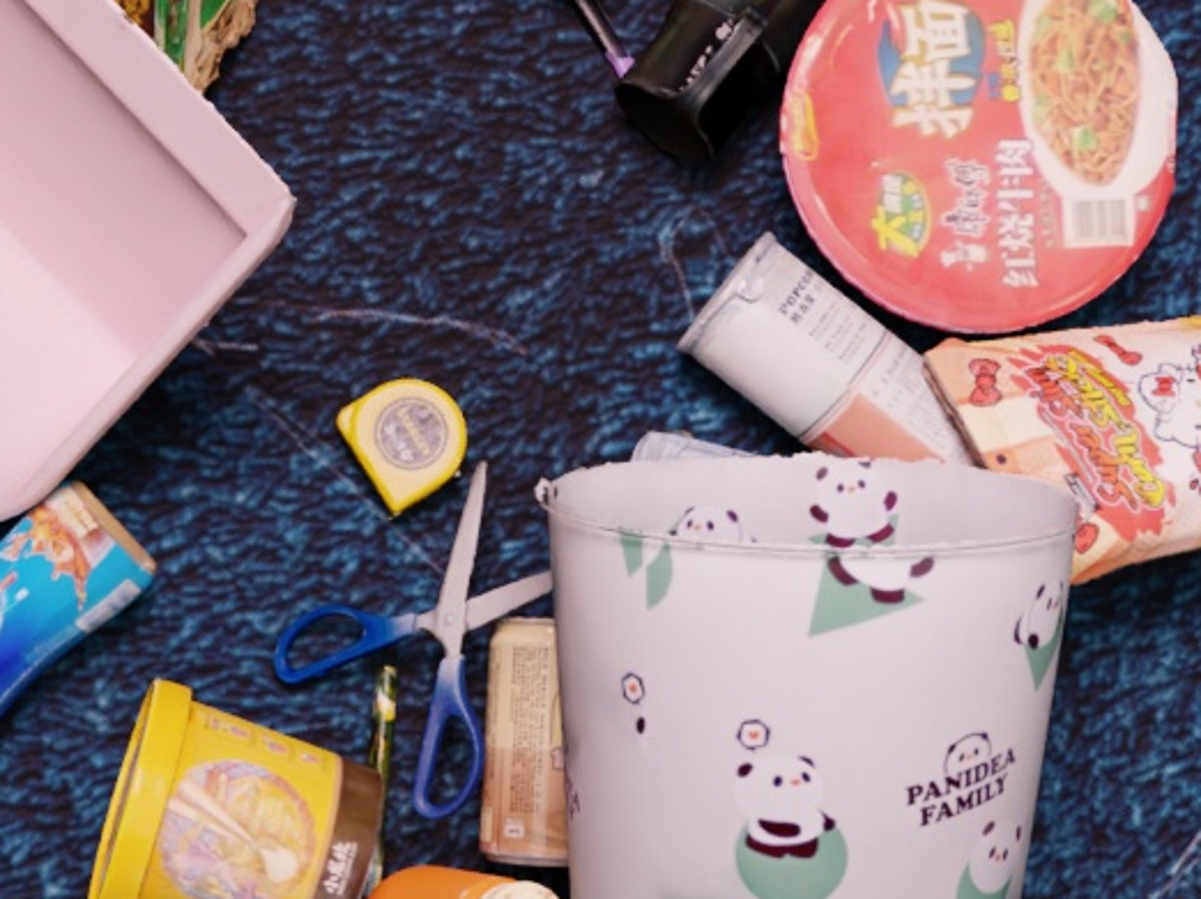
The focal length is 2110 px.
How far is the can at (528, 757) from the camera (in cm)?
101.0
